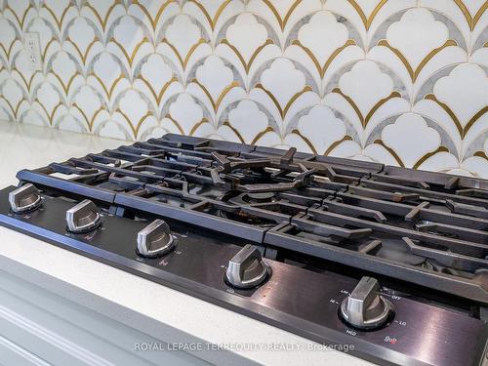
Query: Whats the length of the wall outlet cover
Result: 0.4 ft
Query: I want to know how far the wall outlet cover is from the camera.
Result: 6.2 ft
